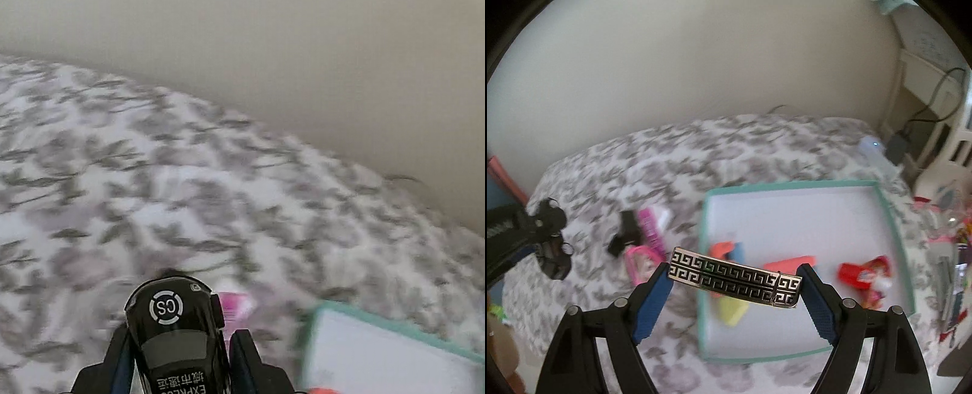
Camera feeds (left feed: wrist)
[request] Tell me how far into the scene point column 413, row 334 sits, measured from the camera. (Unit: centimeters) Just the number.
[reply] 31.9
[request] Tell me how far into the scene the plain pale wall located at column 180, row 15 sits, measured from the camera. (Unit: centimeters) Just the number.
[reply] 46.1
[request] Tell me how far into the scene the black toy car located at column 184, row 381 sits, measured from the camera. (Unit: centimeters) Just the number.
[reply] 8.9
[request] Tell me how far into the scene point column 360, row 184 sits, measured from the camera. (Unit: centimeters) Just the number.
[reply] 48.8
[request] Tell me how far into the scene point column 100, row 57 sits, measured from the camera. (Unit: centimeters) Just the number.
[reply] 52.7
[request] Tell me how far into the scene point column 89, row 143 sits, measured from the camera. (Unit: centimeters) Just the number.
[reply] 40.1
